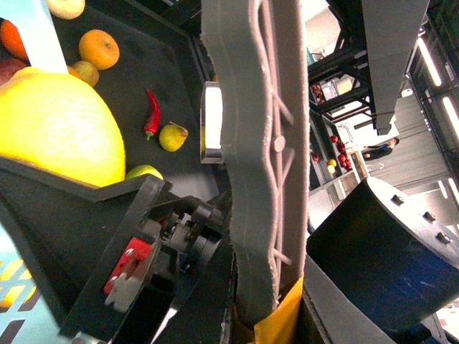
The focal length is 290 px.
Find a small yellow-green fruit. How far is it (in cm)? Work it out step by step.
Pixel: (172, 136)
Edges: (165, 150), (178, 124)
Apparent span = √((178 − 165)² + (150 − 124)²) = 29 px
Real span ≈ 7.5 cm
Depth = focal length × real span ÷ apparent span = 290 × 7.5 ÷ 29 = 75.0 cm
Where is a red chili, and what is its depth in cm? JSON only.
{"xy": [155, 115], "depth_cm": 74.9}
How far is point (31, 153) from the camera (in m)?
0.11
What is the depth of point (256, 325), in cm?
6.4
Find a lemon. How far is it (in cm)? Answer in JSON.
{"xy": [57, 129], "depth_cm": 11.9}
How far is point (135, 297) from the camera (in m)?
0.10
